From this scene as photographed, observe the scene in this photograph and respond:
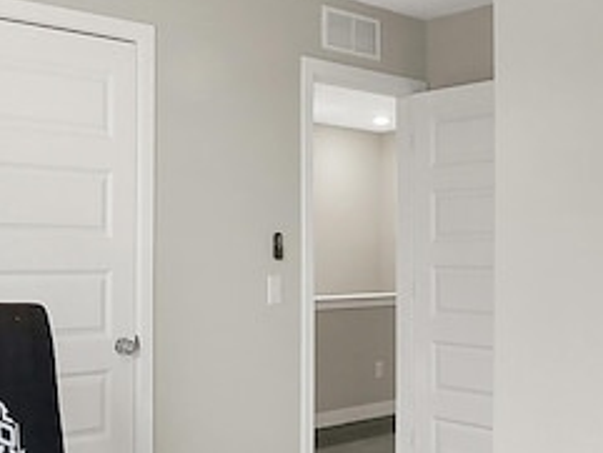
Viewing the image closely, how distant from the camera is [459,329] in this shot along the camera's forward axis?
4.52 meters

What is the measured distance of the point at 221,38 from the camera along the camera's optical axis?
150 inches

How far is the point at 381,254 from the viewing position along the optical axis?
7.78m

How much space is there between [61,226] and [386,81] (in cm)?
205

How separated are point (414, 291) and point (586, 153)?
1.64 m

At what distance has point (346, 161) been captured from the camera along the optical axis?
7.52 metres

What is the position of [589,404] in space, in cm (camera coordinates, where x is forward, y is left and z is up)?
(314, -92, -59)

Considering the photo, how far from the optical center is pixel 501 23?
11.3 feet

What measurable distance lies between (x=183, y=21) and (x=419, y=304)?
6.23 ft

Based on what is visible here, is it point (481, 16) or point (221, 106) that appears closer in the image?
point (221, 106)

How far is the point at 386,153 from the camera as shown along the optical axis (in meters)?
7.89

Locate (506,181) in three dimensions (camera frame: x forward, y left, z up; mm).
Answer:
(3391, -703, 153)

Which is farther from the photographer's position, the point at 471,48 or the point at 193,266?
the point at 471,48

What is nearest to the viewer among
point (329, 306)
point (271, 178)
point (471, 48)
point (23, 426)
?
point (23, 426)

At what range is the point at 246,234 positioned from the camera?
389cm

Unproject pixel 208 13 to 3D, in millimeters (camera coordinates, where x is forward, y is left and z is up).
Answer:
(3771, 393, 879)

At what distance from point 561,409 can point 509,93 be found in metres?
1.11

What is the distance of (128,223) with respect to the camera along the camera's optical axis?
3424 mm

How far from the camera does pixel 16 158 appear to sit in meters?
3.07

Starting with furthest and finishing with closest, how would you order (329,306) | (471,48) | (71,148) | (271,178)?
1. (329,306)
2. (471,48)
3. (271,178)
4. (71,148)

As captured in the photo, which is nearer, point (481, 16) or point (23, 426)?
point (23, 426)

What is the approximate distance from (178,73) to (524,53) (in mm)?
1282

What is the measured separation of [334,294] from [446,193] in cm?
277
